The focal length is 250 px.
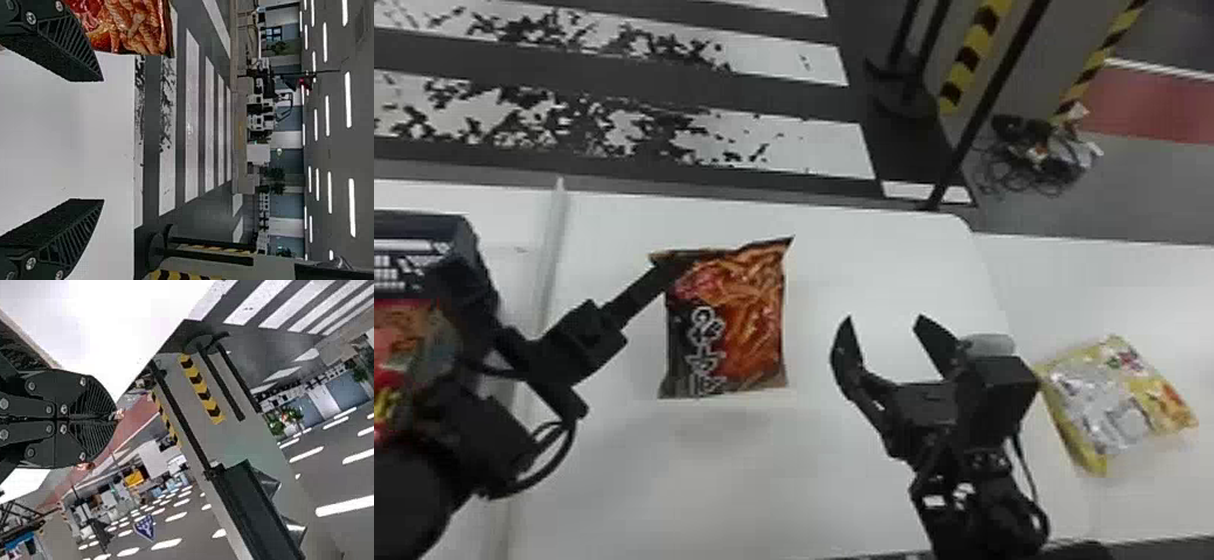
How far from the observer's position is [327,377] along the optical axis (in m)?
13.44

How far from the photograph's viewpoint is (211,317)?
2.18 m

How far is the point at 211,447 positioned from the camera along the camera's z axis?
262.1 centimetres

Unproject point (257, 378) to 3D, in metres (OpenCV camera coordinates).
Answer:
(1.704, -1.003, 6.063)

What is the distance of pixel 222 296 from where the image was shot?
1959mm

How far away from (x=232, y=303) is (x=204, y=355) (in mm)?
525

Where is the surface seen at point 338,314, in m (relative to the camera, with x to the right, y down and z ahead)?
(2.511, -1.760, 4.103)

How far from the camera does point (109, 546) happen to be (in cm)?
982.6

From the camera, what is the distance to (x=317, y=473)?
5.91 meters

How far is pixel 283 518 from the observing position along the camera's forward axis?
5.515 ft

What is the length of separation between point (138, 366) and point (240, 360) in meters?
3.47

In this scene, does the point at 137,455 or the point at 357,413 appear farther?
the point at 357,413

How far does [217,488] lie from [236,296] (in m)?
1.53

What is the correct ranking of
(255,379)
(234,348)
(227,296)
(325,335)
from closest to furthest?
1. (227,296)
2. (234,348)
3. (325,335)
4. (255,379)

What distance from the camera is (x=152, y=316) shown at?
1.523 ft

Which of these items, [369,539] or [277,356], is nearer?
[369,539]

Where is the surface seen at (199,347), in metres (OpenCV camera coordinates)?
(0.120, -0.712, 2.461)

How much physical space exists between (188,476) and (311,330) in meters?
12.04

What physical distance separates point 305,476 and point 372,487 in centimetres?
232.9

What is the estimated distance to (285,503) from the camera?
2.56 metres

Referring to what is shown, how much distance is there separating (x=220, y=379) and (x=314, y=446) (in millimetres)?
7897

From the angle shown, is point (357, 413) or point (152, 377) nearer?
point (152, 377)

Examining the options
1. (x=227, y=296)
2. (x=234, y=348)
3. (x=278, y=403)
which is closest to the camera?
(x=227, y=296)
